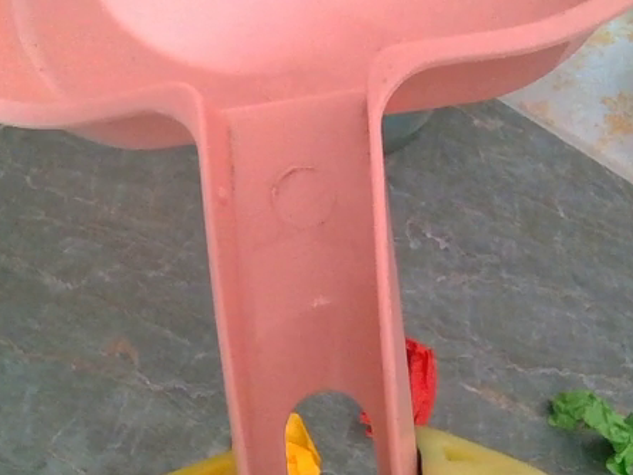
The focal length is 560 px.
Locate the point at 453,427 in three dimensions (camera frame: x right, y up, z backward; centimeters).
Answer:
(8.6, -12.0, -34.6)

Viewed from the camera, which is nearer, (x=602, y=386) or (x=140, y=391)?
(x=140, y=391)

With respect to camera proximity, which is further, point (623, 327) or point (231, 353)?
point (623, 327)

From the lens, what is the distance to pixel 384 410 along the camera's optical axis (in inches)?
3.03

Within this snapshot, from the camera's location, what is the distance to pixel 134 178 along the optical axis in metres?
0.39

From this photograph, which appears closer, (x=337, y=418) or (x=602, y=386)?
(x=337, y=418)

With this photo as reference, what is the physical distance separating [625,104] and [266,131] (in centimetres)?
57.3

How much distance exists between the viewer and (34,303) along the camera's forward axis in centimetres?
32.2

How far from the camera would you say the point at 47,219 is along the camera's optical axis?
356mm

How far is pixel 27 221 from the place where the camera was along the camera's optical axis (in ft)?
1.16

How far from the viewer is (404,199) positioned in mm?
452

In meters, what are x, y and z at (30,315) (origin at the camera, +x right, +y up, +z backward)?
(-0.163, -0.044, -0.318)

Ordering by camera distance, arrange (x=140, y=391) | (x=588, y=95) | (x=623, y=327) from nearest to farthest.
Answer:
(x=140, y=391) → (x=623, y=327) → (x=588, y=95)

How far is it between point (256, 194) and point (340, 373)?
28 mm

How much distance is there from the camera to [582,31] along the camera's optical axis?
0.238 ft

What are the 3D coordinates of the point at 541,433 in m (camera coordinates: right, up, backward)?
(0.148, -0.129, -0.359)

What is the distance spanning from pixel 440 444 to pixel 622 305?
1.423 ft

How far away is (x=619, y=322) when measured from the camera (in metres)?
0.44

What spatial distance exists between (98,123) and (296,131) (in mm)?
27

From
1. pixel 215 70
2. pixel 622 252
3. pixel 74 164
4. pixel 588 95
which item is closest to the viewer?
pixel 215 70

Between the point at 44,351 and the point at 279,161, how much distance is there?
0.922 feet

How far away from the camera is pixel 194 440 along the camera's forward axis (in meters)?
0.30

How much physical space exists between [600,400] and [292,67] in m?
0.34
